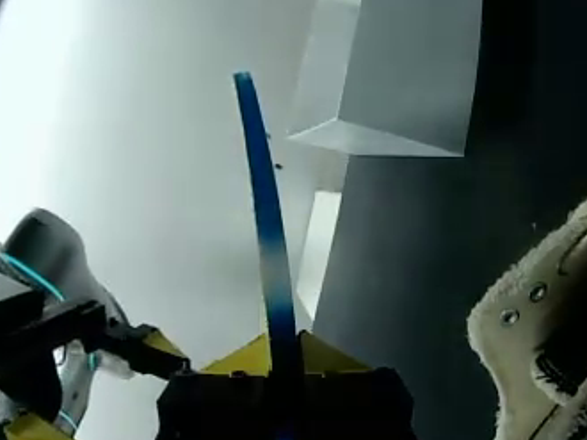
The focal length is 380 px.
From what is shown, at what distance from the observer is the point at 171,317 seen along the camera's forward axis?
158.5 cm

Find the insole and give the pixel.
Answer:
[264, 244]

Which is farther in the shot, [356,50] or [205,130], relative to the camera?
[205,130]

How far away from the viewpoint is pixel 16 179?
141.7cm

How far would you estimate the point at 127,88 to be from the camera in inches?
57.12

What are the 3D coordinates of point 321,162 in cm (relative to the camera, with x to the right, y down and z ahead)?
(11.9, -24.6, 161.2)

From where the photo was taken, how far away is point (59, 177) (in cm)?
145.0

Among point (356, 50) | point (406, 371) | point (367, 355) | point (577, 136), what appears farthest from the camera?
point (367, 355)

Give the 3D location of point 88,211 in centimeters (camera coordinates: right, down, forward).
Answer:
(-90.6, -3.1, 148.5)

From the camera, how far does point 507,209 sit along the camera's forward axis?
0.275 metres

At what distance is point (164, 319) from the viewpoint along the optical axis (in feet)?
5.186

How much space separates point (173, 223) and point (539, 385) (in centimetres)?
154.8

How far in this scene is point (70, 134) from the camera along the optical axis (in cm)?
143.6

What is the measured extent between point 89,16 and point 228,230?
1212 millimetres

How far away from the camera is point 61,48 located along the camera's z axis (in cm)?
137.8

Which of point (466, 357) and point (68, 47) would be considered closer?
point (466, 357)

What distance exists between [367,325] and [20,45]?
76.48 inches

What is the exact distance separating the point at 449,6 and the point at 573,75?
0.567 feet
